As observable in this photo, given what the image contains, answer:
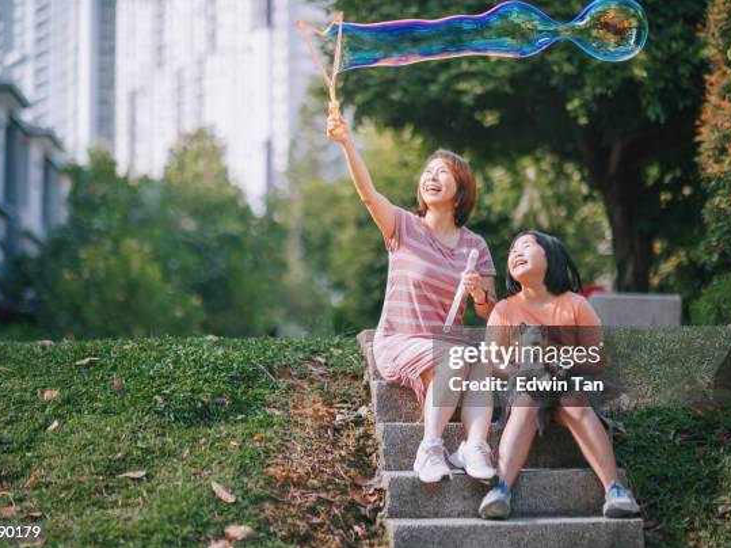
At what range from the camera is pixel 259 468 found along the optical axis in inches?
249

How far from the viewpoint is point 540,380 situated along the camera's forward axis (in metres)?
6.10

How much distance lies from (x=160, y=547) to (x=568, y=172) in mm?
16189

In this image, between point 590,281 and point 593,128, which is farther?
point 590,281

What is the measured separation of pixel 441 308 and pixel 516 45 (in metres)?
2.34

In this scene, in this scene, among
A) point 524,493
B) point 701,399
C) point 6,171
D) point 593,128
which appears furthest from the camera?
point 6,171

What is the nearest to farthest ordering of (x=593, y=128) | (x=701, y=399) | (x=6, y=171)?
(x=701, y=399) → (x=593, y=128) → (x=6, y=171)

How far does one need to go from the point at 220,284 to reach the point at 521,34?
103 ft

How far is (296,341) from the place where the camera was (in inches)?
322

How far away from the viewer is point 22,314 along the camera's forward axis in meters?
33.7

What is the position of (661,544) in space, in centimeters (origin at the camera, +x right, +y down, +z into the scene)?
(151, 139, 605)

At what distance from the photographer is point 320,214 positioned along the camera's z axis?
46.8 metres

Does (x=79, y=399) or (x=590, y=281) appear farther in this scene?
(x=590, y=281)

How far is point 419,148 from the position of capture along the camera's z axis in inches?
703

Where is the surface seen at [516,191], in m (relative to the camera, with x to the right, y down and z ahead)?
(2.93, -1.60, 23.04)

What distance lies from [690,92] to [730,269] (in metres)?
3.92

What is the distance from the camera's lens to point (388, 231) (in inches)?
264

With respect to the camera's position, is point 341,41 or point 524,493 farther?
point 341,41

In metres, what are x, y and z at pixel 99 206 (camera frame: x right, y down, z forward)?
(-8.65, -2.18, 38.35)

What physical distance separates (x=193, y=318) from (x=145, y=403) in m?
26.5

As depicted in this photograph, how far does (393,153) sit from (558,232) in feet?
40.1

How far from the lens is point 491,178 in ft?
75.8

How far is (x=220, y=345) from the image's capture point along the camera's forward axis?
802 cm
